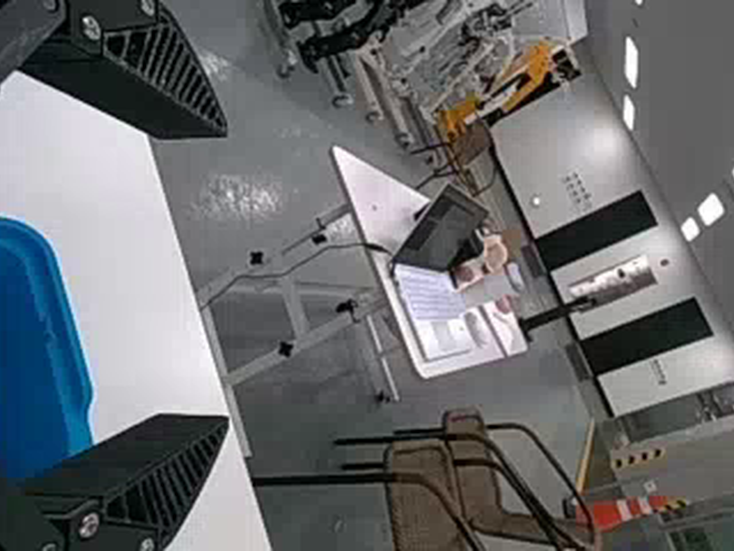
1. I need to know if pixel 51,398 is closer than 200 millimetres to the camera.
no
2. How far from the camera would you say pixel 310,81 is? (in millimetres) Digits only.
3275
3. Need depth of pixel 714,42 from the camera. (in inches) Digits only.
154.7
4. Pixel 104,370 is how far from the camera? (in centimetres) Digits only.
41.1
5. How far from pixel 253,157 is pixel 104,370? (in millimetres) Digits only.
2010
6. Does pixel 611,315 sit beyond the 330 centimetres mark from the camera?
yes
